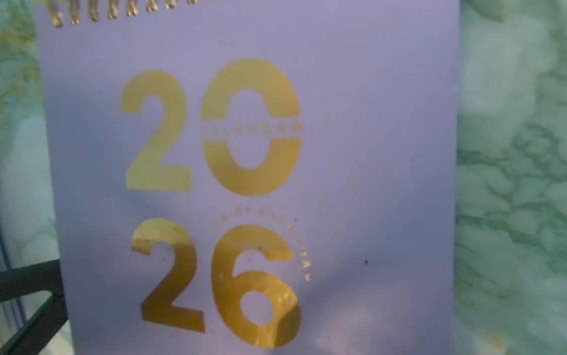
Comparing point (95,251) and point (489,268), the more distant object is point (95,251).
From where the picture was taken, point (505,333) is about 81 mm away.
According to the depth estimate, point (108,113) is 131 mm from the camera.
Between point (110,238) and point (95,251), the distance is 10 mm.
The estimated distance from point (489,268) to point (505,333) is 18 mm.
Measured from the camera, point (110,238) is 137 mm away.
